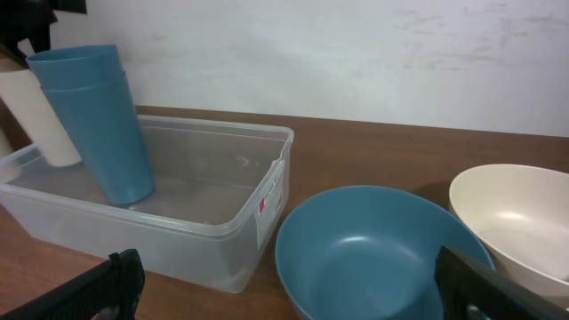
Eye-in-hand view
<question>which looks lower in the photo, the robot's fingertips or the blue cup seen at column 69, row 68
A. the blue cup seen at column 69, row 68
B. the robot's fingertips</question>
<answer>B</answer>
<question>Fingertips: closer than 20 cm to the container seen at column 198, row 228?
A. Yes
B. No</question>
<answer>A</answer>
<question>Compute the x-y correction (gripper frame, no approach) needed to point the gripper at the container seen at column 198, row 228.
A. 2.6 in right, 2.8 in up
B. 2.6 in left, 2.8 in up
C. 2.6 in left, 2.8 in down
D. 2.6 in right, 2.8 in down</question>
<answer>C</answer>
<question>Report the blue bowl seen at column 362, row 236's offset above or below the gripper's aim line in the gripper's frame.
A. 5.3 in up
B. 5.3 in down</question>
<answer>B</answer>
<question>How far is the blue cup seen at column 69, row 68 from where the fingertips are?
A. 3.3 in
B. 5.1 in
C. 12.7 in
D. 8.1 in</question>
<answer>C</answer>
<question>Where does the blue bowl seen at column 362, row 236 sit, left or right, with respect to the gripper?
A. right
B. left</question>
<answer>A</answer>
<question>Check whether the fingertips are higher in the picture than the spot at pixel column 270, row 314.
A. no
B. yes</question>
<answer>B</answer>
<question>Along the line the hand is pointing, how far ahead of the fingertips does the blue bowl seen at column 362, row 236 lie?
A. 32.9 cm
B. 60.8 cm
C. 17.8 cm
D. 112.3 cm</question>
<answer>C</answer>
